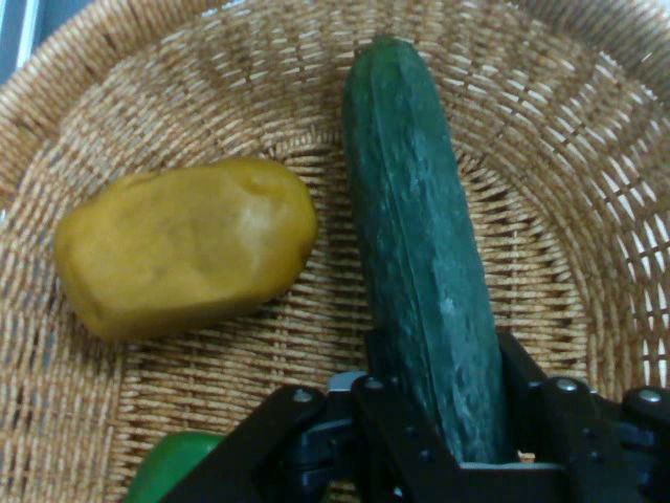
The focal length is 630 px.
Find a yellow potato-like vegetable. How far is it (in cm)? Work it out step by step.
Position in the image: (183, 246)
Edge pixels: (57, 273), (317, 219)
Apparent size = √((317 − 57)² + (273 − 219)²) = 266 px
Real size ≈ 8.9 cm
Depth = focal length × real size / apparent size = 630 × 8.9 / 266 = 21.1 cm
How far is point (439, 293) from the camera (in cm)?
15.7
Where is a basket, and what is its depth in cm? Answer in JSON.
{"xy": [586, 157], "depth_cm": 22.0}
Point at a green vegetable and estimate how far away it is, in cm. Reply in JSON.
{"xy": [169, 465], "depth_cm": 18.4}
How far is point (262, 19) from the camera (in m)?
0.229
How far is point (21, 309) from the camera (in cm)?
22.6
